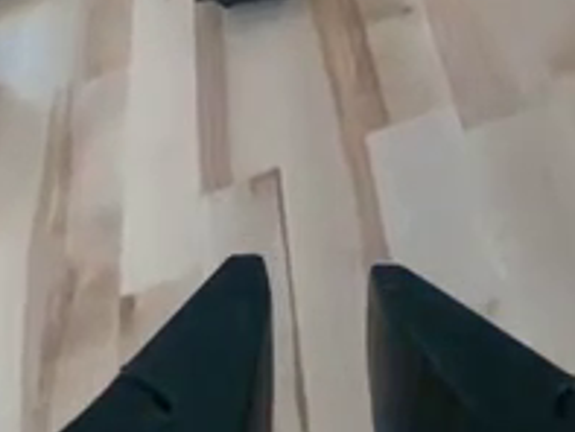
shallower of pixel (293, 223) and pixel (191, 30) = pixel (293, 223)
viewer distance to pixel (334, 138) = 0.448 metres
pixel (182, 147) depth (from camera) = 0.492 metres
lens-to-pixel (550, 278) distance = 0.358 metres
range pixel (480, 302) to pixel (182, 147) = 0.193 metres
